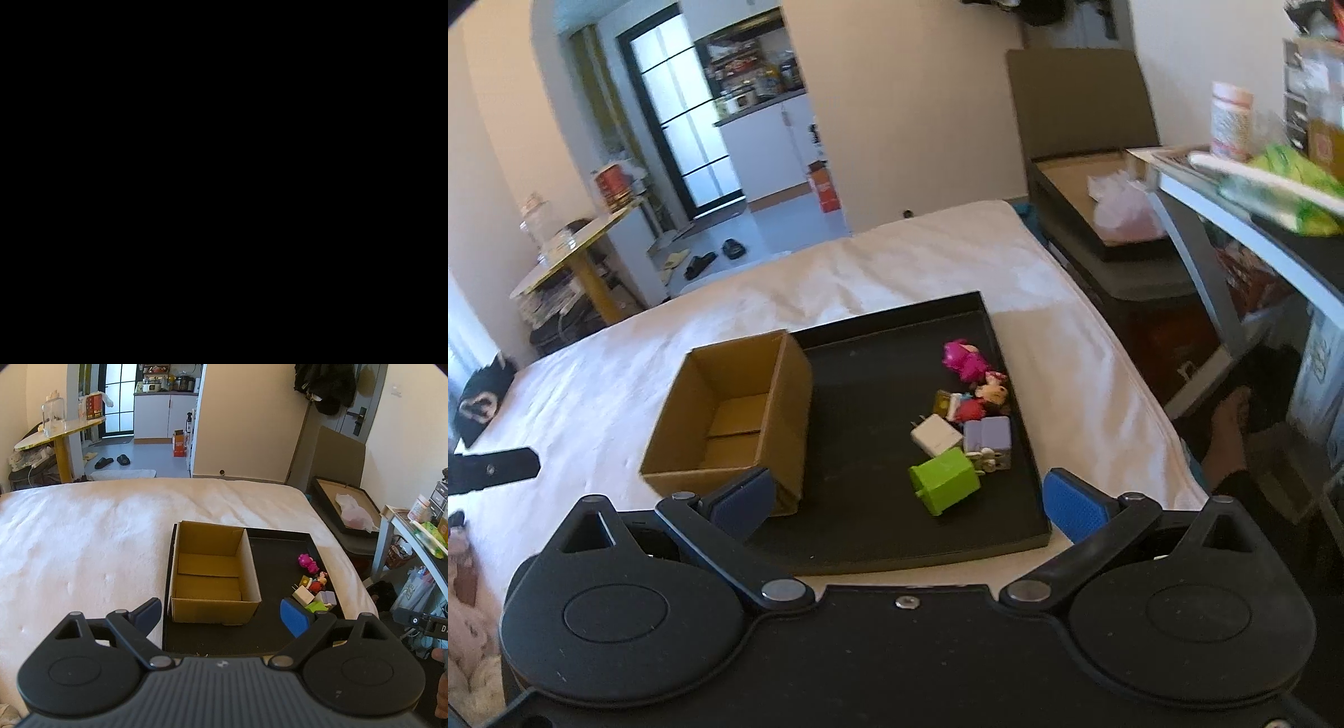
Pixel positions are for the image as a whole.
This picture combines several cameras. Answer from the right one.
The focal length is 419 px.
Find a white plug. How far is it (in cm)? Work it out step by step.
Location: (934, 436)
Endpoints: (923, 451), (950, 424)
Apparent size = √((950 − 923)² + (451 − 424)²) = 38 px
Real size ≈ 3.8 cm
Depth = focal length × real size ÷ apparent size = 419 × 3.8 ÷ 38 = 41.9 cm
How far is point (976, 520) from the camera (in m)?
0.352
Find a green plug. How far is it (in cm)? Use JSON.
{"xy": [944, 482], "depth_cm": 34.6}
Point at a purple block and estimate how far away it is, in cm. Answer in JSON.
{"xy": [988, 437], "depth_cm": 37.2}
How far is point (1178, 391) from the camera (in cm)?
68.9
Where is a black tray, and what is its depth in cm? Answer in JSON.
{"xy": [874, 504], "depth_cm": 38.6}
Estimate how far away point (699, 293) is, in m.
0.859
